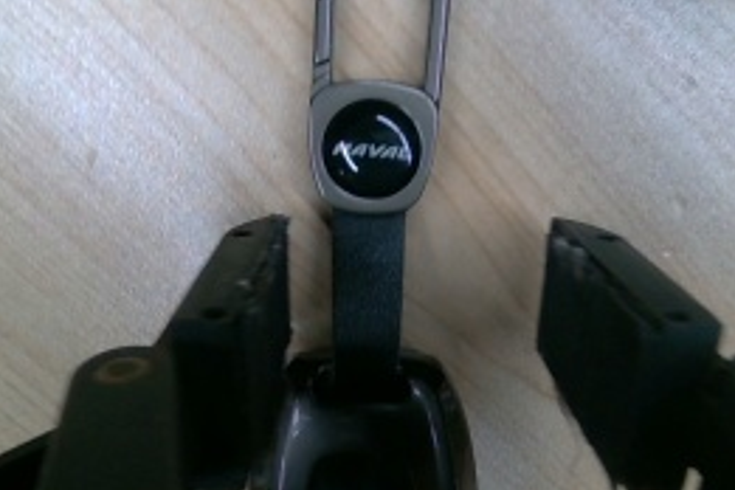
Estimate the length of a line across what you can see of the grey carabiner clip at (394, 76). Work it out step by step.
True size ≈ 2.1 cm
Edge pixels: (315, 73), (441, 79)
Size in the image = √((441 − 315)² + (79 − 73)²) = 126 px
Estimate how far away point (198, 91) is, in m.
0.11
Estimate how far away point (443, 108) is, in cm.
10.6
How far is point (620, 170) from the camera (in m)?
0.11
